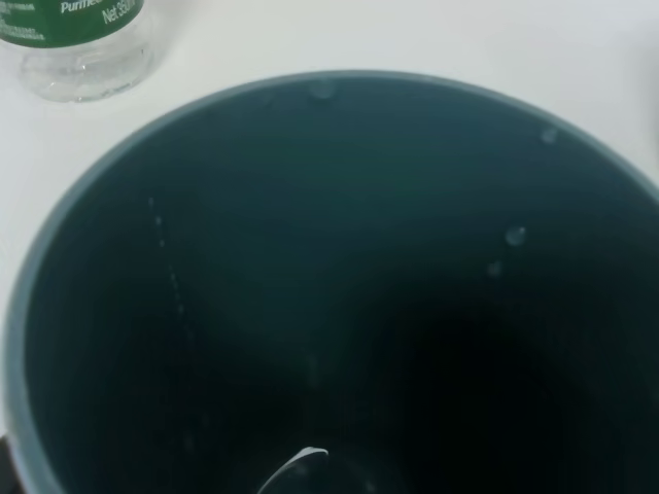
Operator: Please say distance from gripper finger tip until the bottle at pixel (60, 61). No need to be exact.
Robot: Approximately 0.18 metres.
